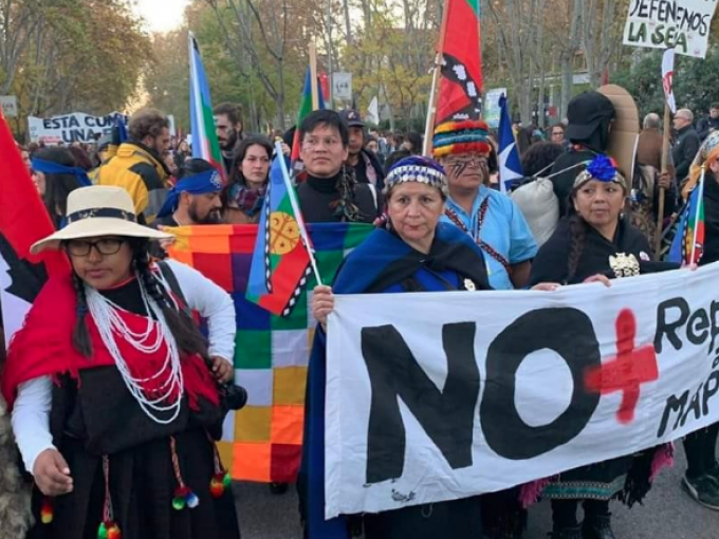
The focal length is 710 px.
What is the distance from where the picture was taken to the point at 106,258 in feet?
7.41

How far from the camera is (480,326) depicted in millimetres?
2871

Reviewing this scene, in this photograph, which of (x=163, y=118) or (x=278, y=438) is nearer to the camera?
(x=278, y=438)

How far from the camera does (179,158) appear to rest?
1398cm

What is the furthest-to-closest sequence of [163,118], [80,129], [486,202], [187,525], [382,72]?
[382,72] > [80,129] > [163,118] > [486,202] > [187,525]

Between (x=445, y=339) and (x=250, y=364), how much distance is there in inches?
52.9

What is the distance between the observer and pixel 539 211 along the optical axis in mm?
4521

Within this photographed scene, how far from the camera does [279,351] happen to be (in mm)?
3776

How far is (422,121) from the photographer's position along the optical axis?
33.8 metres

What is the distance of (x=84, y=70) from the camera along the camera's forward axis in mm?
39519

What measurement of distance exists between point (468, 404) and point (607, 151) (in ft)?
8.62

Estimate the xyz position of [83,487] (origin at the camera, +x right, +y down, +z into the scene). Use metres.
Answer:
(-0.88, 0.69, 2.23)

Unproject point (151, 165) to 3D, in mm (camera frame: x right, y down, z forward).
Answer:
(-1564, -784, 5283)

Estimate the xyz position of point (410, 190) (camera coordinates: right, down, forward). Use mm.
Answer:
(200, -308, 2773)

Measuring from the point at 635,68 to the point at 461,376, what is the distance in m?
23.6

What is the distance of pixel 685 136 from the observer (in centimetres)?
1059

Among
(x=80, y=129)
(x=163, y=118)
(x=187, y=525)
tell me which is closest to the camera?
(x=187, y=525)

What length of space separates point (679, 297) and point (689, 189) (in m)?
1.00

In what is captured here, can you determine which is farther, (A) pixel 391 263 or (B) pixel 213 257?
(B) pixel 213 257

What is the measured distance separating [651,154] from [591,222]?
4814 mm

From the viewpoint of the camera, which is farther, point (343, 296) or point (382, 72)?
point (382, 72)

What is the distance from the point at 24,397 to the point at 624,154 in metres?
3.88

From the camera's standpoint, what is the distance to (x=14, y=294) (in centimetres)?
252
